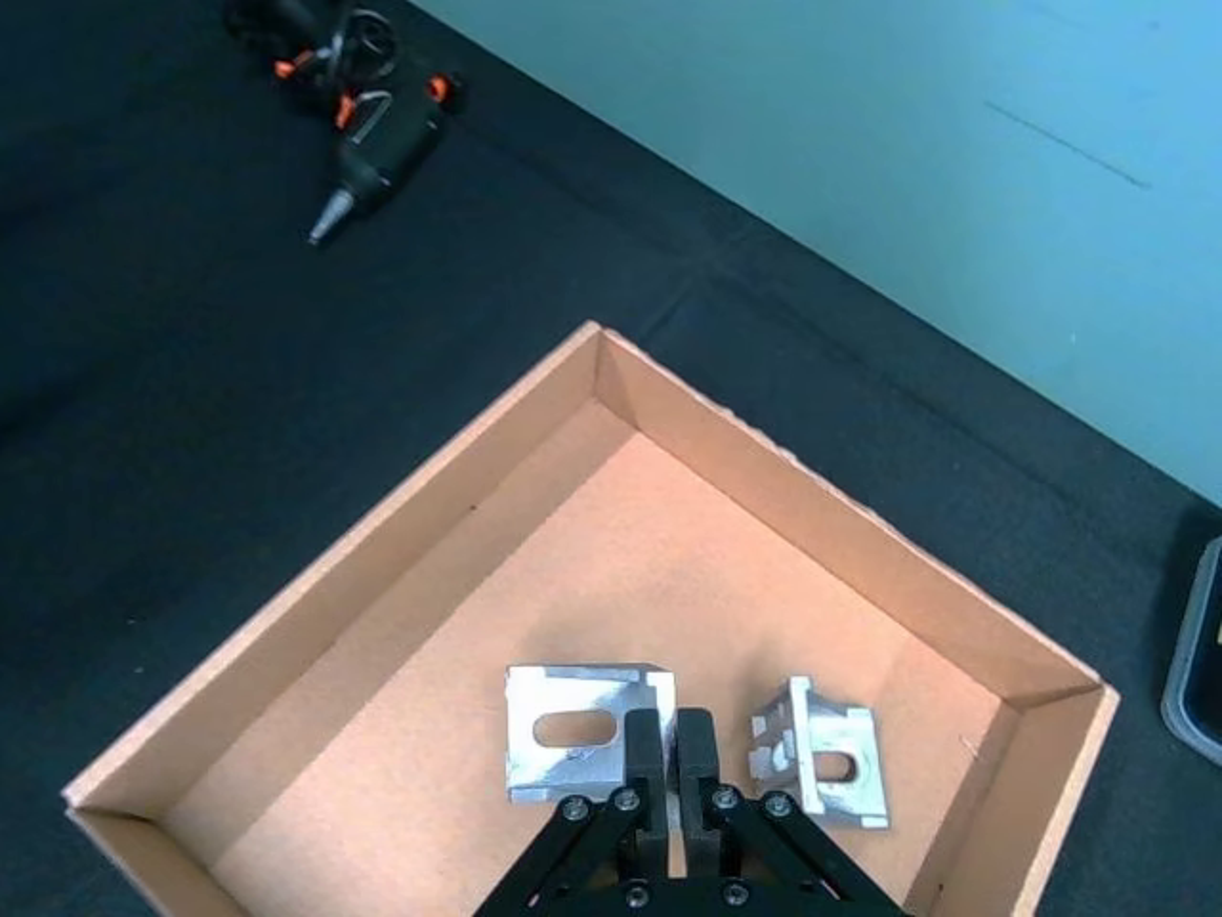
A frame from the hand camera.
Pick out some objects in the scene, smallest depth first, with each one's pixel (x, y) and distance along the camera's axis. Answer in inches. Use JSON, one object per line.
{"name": "silver metal bracket", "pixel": [535, 772], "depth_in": 6.3}
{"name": "silver metal bracket", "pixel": [799, 725], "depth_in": 7.8}
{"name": "brown cardboard box", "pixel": [342, 751], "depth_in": 8.7}

